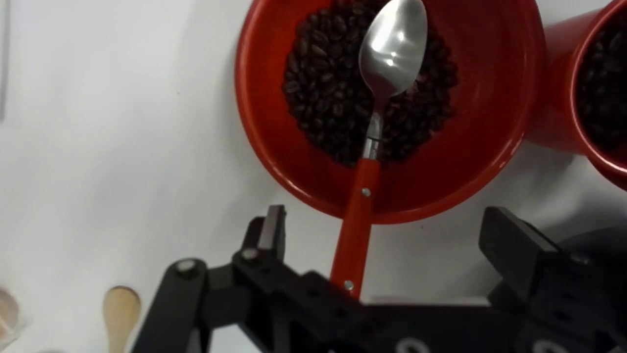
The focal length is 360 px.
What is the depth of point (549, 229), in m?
0.26
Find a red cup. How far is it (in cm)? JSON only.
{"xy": [556, 131], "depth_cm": 18.1}
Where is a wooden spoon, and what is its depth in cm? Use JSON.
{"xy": [123, 303], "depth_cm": 28.8}
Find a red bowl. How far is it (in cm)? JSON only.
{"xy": [488, 28], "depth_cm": 20.0}
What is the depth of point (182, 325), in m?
0.09
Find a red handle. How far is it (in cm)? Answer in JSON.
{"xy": [351, 250], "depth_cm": 17.1}
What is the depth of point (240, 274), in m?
0.11
